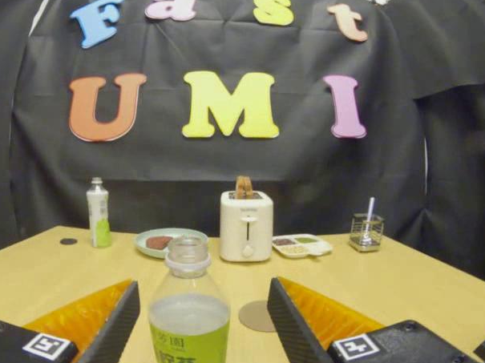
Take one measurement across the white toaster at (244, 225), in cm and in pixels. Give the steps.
Physical size ≈ 12.0 cm
Edges: (220, 225), (272, 225)
Apparent size = 272 − 220 = 52 px
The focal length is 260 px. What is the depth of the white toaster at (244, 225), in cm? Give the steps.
Depth = focal length × physical size / apparent size = 260 × 12.0 / 52 = 60.0 cm
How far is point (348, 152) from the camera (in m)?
0.868
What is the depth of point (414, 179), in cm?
85.7
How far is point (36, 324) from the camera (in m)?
0.074
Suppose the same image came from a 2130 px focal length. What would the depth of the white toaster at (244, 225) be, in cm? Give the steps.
Depth = focal length × physical size / apparent size = 2130 × 12.0 / 52 = 491.5 cm
